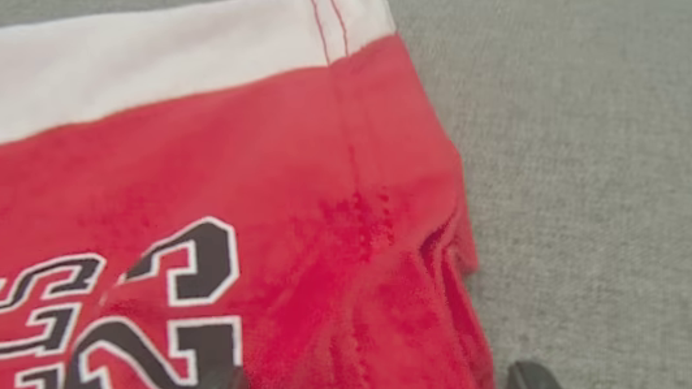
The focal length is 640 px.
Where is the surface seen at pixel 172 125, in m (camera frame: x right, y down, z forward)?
(-0.037, -0.014, 0.146)

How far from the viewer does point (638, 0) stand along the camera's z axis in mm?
200

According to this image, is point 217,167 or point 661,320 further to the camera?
point 217,167

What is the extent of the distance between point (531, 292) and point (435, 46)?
92mm

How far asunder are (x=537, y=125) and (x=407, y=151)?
42 mm

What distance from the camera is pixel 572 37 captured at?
0.611ft

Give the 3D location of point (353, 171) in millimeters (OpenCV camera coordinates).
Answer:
(1, -4, 127)

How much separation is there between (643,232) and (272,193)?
2.86 inches

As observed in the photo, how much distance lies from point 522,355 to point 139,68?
11.3 cm

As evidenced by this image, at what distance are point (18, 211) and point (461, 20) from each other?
0.131m

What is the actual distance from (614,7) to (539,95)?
5.4 cm

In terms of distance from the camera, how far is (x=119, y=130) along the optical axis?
0.147 metres

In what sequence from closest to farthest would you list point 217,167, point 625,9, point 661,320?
point 661,320, point 217,167, point 625,9

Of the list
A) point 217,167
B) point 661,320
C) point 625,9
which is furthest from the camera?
point 625,9

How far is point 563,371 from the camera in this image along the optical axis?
0.340 feet

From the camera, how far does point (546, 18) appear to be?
19.7cm

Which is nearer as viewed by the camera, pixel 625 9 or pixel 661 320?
pixel 661 320

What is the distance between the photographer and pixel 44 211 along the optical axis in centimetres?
13.1

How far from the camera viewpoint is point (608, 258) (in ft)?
0.398

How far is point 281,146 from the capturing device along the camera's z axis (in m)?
0.133

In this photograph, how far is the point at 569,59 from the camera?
0.178 m

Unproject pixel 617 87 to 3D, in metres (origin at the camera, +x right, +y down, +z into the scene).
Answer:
(0.067, -0.026, 0.164)
